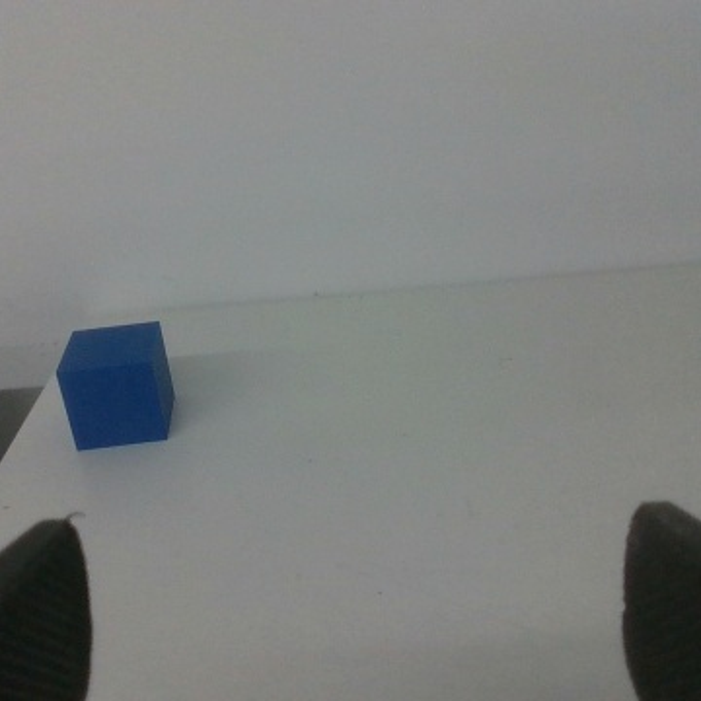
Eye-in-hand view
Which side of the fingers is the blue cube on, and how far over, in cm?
11.5 left
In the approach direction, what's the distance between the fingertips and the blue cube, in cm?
32.8
